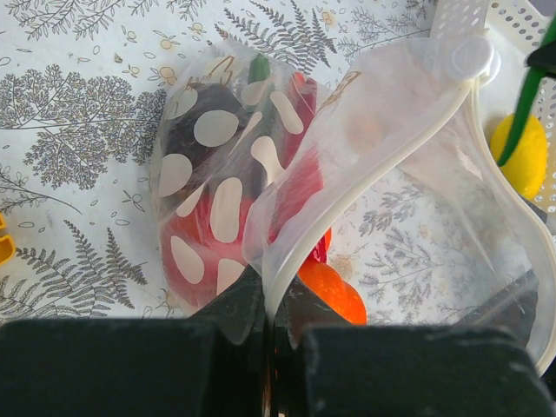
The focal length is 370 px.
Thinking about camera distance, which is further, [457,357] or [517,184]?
[517,184]

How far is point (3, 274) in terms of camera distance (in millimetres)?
237

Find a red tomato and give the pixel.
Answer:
(197, 248)

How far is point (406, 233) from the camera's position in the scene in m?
0.399

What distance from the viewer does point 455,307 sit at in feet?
1.383

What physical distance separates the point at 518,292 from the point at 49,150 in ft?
1.724

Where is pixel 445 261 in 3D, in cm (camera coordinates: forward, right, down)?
(42.1, 18.9, 6.1)

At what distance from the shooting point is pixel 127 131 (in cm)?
28.1

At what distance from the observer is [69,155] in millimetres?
262

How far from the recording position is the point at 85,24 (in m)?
0.276

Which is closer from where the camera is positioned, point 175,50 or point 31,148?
point 31,148

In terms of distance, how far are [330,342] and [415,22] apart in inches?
19.53

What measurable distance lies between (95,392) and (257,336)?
0.045 metres

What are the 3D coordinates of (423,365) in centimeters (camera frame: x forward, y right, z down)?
(3.2, 1.2, 1.3)

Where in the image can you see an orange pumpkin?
[334,294]

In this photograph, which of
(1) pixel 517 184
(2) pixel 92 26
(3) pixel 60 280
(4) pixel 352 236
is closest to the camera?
(3) pixel 60 280

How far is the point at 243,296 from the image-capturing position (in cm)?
9.5

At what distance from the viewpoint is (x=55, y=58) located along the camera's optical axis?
0.265m

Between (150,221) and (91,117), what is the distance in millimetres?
86
